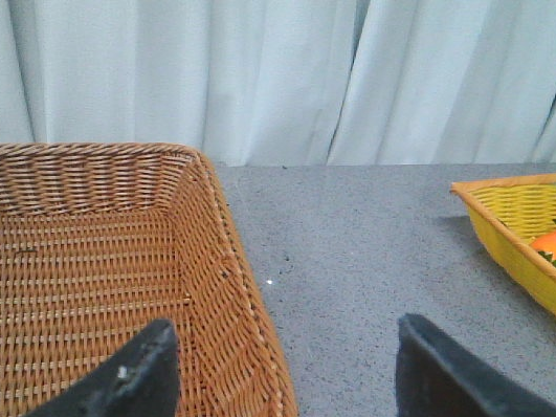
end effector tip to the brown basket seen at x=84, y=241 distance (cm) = 37.1
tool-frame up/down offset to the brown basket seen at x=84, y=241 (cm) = 9.2 down
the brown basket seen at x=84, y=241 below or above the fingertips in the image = above
